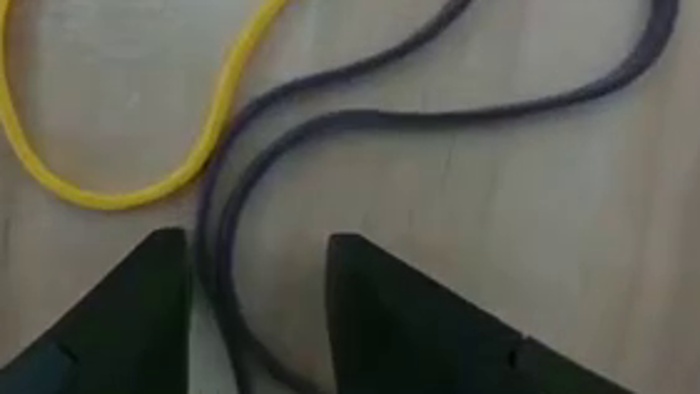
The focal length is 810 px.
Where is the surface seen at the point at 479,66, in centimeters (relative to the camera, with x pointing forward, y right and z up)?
(9.4, 1.4, 1.5)

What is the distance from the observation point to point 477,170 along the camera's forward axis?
0.316 feet

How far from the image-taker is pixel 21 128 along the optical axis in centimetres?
8.3

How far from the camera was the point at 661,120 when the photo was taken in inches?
3.95

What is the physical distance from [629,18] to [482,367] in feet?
0.16

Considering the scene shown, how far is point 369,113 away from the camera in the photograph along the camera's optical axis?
0.09m

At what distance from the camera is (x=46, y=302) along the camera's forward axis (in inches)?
3.45

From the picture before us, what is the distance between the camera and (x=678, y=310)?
0.347 ft

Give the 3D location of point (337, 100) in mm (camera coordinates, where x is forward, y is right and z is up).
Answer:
(91, -2, 11)

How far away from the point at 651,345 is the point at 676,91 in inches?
1.19

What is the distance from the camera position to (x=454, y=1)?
9.2cm

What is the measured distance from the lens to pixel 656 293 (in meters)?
0.10

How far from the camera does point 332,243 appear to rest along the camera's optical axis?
9.2cm

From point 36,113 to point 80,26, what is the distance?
11 millimetres

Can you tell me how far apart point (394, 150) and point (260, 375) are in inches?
1.19

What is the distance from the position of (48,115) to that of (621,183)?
0.07 metres

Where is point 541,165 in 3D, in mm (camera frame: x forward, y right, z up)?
(98, 21, 4)
